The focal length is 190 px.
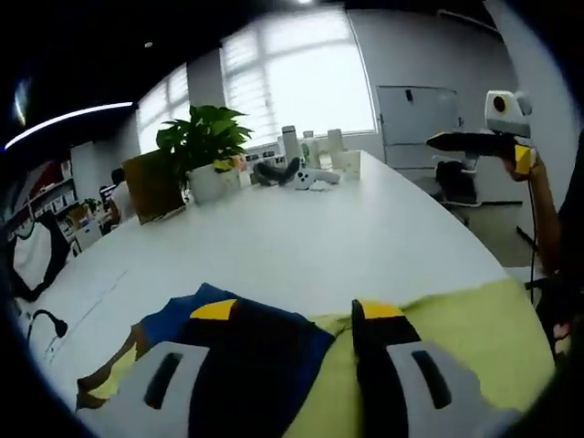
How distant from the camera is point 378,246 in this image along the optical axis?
0.229 meters

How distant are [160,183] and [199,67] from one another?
2.550 m

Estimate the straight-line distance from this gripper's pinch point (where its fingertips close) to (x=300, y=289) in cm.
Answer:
6.4

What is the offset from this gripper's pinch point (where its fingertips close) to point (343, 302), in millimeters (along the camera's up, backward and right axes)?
(-27, -34, 43)

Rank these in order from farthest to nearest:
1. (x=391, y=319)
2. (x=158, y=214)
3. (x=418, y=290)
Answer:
1. (x=158, y=214)
2. (x=418, y=290)
3. (x=391, y=319)

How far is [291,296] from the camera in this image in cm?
17.7

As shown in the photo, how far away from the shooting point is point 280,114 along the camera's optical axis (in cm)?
201.7

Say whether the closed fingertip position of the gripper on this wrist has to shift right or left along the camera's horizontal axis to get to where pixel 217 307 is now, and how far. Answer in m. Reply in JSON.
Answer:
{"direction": "left", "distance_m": 0.039}

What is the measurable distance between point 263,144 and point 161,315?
231.3 cm

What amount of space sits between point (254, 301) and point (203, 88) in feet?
9.576

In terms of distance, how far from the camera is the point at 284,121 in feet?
6.729

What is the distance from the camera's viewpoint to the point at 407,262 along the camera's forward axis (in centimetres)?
18.8

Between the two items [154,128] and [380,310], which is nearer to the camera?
[380,310]

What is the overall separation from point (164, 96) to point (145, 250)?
3461mm

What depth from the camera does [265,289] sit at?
0.626 ft

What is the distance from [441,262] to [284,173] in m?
0.541

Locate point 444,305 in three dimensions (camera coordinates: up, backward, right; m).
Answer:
(-0.077, -0.118, 0.127)

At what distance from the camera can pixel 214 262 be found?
10.07 inches

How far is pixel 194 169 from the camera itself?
1.951 ft

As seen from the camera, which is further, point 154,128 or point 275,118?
point 154,128

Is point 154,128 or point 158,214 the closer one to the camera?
point 158,214

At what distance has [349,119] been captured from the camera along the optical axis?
1.877 meters

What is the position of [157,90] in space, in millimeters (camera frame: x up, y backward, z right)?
(2272, -2175, -2553)

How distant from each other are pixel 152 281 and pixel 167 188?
0.528 meters

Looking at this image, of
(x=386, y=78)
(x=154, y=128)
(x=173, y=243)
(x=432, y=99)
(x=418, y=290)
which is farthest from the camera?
(x=154, y=128)

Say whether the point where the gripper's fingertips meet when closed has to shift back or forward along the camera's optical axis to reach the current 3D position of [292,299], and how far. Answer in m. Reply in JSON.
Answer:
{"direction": "forward", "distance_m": 0.049}

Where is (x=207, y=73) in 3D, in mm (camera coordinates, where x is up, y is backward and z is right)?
(1987, -1886, -1265)
